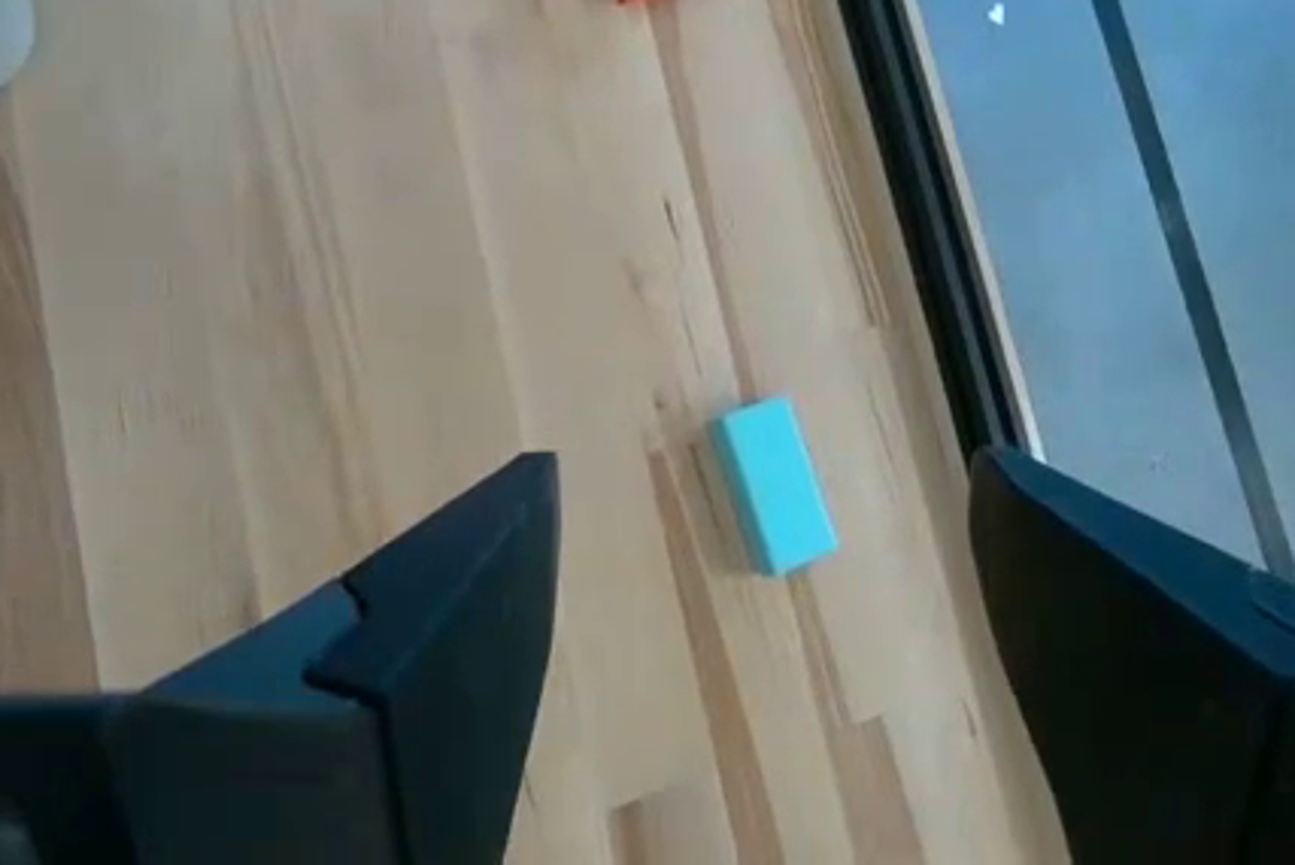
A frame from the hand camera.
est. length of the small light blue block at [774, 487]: 6.0 centimeters.
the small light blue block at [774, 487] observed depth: 36.2 centimeters.
